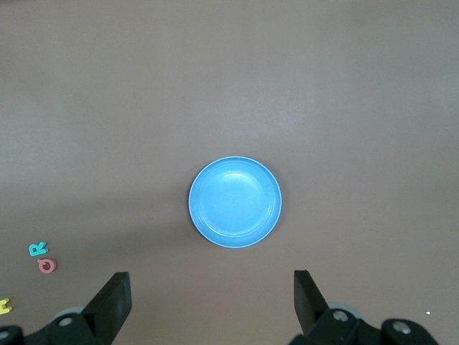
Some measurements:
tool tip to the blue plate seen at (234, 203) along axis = 44.3 cm.
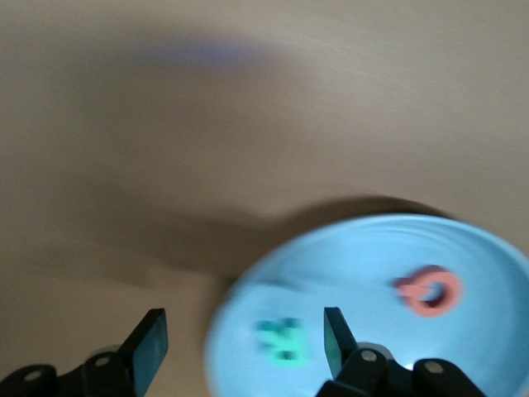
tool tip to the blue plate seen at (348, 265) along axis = 2.5 cm.
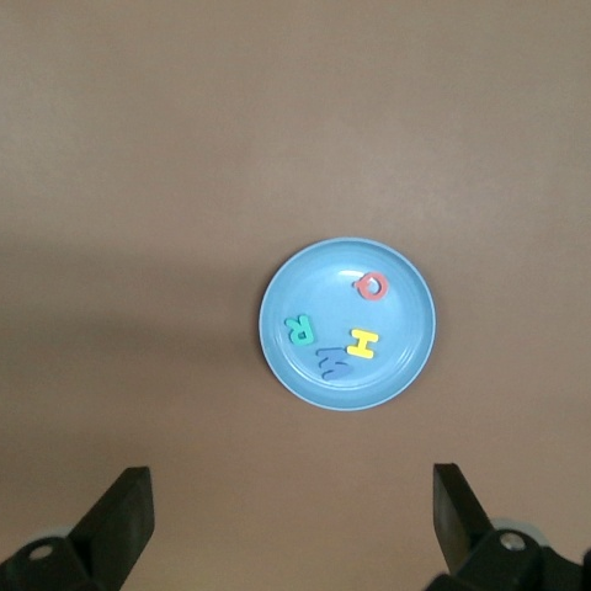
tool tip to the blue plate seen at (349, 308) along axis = 39.0 cm.
